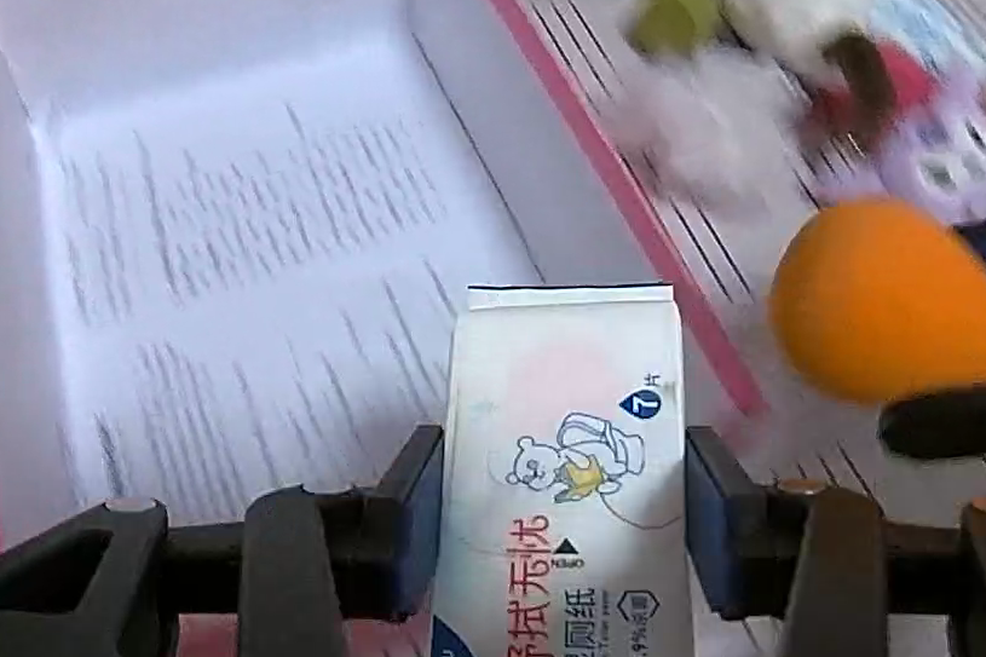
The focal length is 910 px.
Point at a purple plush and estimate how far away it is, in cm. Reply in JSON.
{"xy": [959, 157], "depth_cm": 37.4}
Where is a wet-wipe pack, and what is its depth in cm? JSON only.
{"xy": [566, 460], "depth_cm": 14.0}
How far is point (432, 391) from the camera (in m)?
0.324
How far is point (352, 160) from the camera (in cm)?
38.5
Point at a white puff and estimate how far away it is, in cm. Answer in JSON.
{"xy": [705, 133], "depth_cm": 36.8}
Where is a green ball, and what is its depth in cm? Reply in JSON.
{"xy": [669, 18], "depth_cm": 42.5}
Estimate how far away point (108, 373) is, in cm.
31.2
